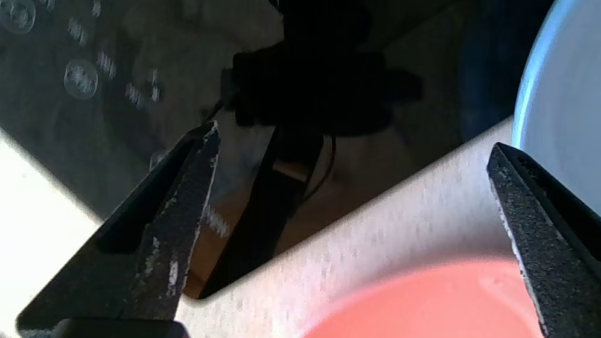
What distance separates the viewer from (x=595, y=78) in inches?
6.44

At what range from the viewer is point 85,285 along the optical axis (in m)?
0.07

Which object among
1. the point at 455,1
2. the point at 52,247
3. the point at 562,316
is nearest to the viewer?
the point at 562,316

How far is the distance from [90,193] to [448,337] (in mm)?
223

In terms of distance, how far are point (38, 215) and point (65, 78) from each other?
0.07m

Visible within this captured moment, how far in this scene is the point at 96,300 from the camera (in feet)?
0.22

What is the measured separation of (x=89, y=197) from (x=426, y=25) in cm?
16.6

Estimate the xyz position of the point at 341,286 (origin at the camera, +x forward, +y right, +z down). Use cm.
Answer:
(21.5, 2.3, 6.5)

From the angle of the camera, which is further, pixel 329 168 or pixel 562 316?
pixel 329 168

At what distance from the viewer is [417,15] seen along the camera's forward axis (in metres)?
0.15

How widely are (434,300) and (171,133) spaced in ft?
0.57

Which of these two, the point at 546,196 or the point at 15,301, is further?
the point at 15,301

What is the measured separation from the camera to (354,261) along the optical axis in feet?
0.68

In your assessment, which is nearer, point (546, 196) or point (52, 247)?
point (546, 196)

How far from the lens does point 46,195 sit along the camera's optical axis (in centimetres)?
18.5

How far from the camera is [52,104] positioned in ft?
0.54

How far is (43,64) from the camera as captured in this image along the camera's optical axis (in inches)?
6.15

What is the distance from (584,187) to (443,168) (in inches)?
2.68

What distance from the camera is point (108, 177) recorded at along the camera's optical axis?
0.18 metres

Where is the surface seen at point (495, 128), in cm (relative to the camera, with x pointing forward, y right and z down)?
(17.8, 9.1, -1.9)

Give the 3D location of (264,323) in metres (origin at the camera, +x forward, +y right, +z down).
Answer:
(0.225, -0.020, 0.088)

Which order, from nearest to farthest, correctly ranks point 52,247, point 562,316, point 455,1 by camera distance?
point 562,316
point 455,1
point 52,247

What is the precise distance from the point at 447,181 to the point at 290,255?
8.7 centimetres
